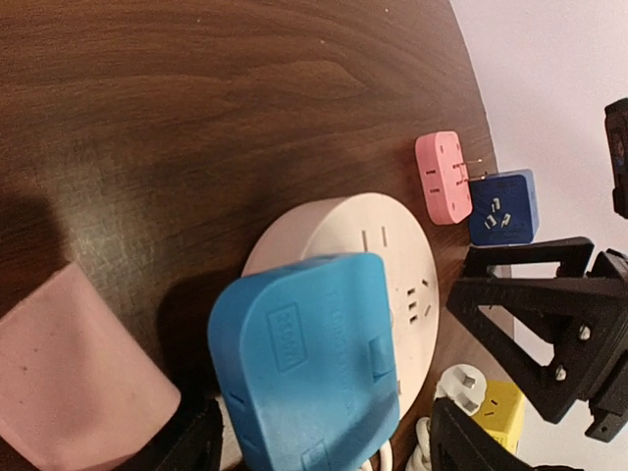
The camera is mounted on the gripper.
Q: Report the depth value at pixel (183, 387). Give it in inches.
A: 3.7
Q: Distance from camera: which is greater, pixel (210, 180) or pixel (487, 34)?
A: pixel (487, 34)
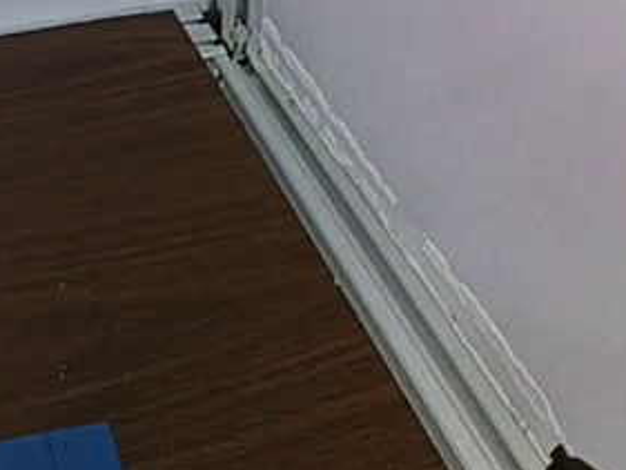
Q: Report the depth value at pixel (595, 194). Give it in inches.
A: 9.7
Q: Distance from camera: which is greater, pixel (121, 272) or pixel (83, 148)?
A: pixel (83, 148)
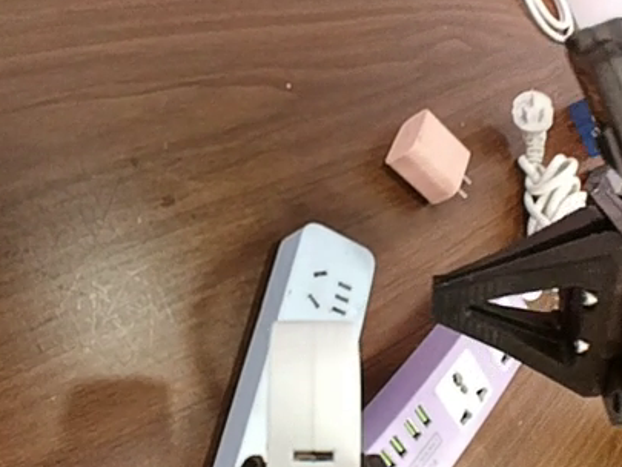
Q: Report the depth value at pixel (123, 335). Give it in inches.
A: 8.4
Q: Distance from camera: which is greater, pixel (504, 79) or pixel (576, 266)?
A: pixel (504, 79)
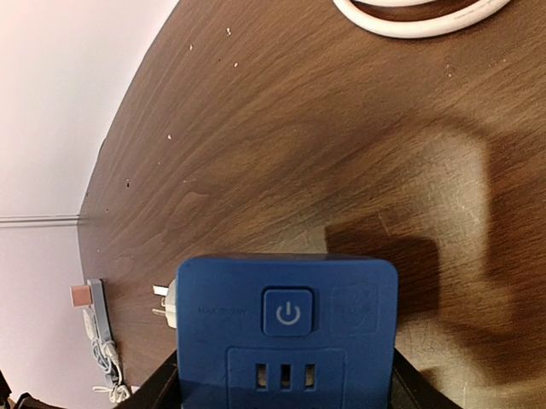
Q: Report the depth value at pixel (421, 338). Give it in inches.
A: 4.0
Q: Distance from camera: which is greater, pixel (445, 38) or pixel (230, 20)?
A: pixel (230, 20)
